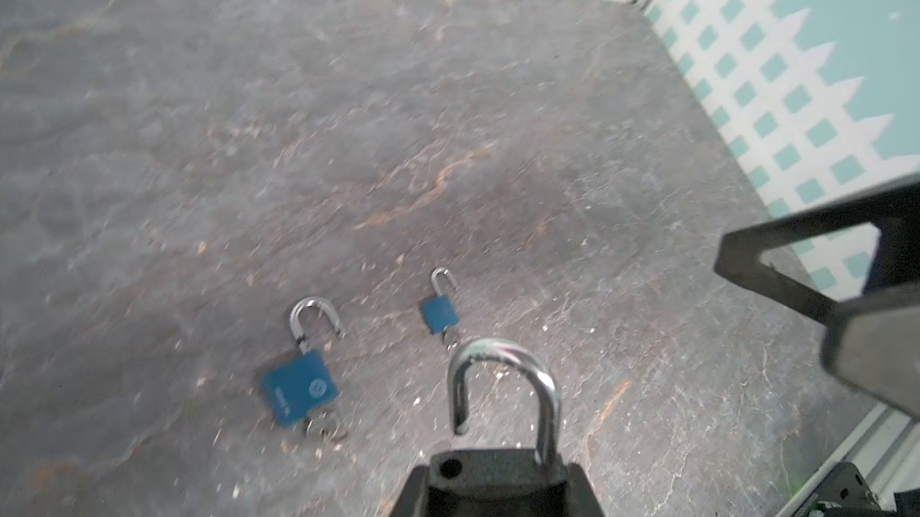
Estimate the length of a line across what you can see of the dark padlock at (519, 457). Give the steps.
True size ≈ 2.7 cm
Endpoints: (450, 451), (562, 462)
Apparent size = sqrt((562 - 450)^2 + (462 - 451)^2) = 113 px
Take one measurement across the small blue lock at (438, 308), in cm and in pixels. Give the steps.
True size ≈ 5.8 cm
Endpoints: (437, 268), (440, 333)
Apparent size = sqrt((440 - 437)^2 + (333 - 268)^2) = 65 px
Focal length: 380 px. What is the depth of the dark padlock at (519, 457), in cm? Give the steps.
Depth = focal length * true size / apparent size = 380 * 2.7 / 113 = 9.1 cm
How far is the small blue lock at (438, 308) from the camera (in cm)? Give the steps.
Depth = focal length * true size / apparent size = 380 * 5.8 / 65 = 33.9 cm
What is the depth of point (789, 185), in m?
0.59
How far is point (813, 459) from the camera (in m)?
0.41
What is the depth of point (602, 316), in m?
0.38
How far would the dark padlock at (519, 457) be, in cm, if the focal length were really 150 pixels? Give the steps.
Depth = focal length * true size / apparent size = 150 * 2.7 / 113 = 3.6 cm
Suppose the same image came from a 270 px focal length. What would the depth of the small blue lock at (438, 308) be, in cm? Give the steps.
Depth = focal length * true size / apparent size = 270 * 5.8 / 65 = 24.1 cm
